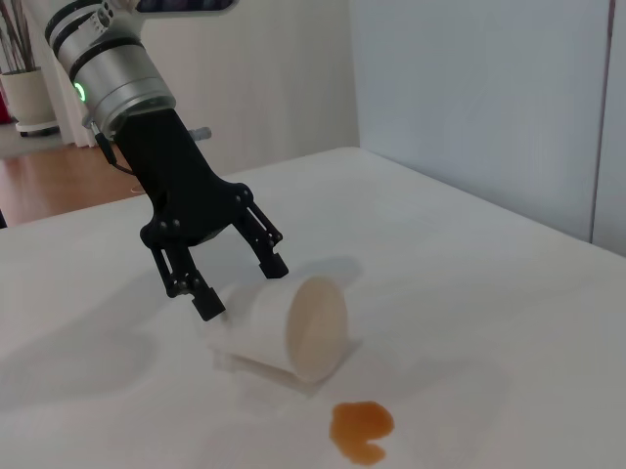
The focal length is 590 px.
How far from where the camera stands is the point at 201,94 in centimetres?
194.1

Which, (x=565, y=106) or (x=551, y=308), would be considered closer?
(x=551, y=308)

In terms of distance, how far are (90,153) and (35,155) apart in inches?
12.21

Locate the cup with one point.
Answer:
(293, 327)

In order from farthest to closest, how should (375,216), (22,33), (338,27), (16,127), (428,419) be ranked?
1. (16,127)
2. (22,33)
3. (338,27)
4. (375,216)
5. (428,419)

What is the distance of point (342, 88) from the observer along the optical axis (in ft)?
3.70

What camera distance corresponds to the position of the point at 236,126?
173.7 centimetres

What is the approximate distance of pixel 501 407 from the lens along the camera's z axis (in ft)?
1.21

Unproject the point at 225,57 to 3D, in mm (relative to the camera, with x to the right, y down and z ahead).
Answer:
(-259, -495, 1641)

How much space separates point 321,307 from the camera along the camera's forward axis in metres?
0.42

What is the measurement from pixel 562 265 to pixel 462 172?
0.20 meters

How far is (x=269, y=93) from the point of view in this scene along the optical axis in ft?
4.75

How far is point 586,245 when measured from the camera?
0.54 m

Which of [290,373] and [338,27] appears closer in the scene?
[290,373]

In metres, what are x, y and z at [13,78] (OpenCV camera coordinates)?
(-1.682, -0.867, 3.284)

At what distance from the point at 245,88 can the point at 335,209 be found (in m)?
1.00

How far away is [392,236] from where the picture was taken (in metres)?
0.60

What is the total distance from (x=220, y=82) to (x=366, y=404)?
1510 millimetres
